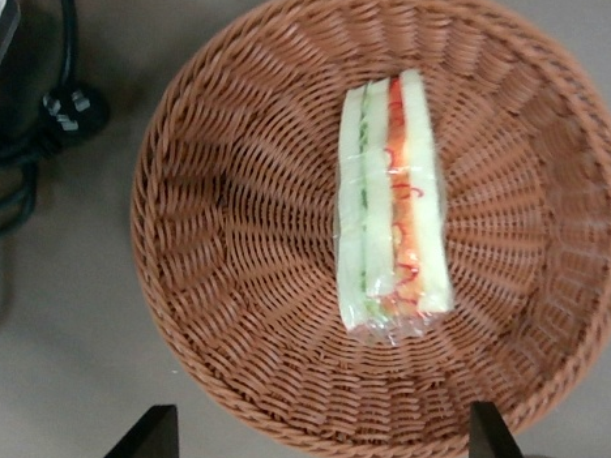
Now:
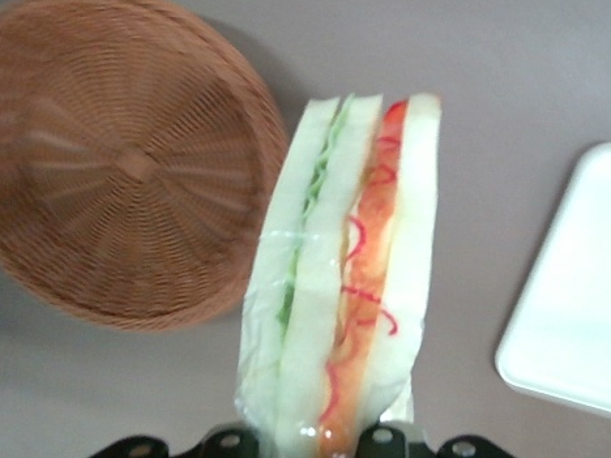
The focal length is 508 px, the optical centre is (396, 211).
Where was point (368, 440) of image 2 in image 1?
on the gripper
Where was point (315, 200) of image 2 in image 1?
moved
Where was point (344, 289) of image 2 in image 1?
moved
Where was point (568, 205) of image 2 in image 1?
out of view
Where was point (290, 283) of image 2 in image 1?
moved
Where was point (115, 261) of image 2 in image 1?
[295, 336]
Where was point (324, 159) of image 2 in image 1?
moved
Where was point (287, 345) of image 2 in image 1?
moved
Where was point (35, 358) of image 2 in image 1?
[121, 417]
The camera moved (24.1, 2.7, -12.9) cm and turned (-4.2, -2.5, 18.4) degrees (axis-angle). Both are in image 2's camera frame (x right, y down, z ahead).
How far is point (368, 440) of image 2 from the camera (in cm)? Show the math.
Match in image 1: it moves with the camera, so can't triangulate
Estimated depth: about 10.8 cm
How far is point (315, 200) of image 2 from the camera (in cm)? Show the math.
Match in image 1: it moved, so can't triangulate
Estimated depth: about 13.7 cm
